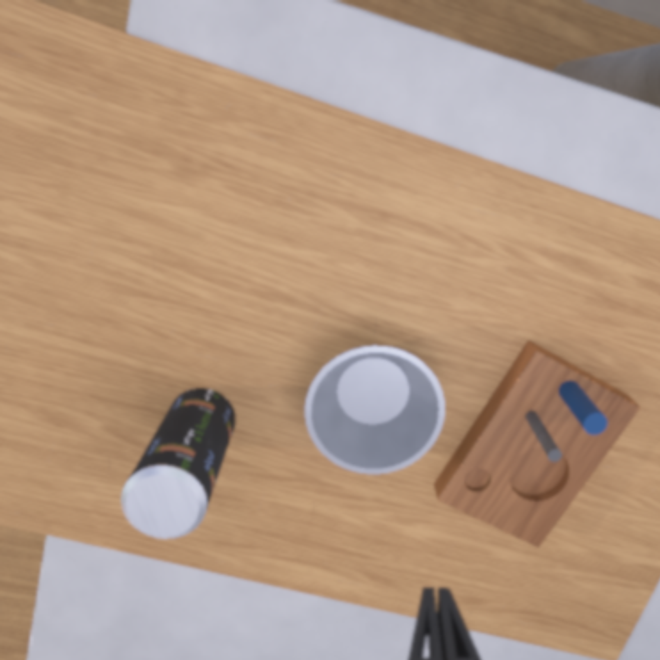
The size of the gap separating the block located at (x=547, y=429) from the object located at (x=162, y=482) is 17.5 centimeters.
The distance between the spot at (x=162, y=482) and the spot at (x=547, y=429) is 27.6 centimeters.
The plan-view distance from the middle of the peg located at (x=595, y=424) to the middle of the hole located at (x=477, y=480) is 10.5 centimeters.
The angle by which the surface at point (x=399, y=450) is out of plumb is 22 degrees.
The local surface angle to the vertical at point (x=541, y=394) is 90 degrees.
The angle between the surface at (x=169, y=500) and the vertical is 90 degrees.
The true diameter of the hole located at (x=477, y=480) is 2.2 centimeters.
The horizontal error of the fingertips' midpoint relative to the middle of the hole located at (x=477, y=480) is 20.3 centimeters.
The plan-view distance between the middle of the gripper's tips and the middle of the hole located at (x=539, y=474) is 22.7 centimeters.
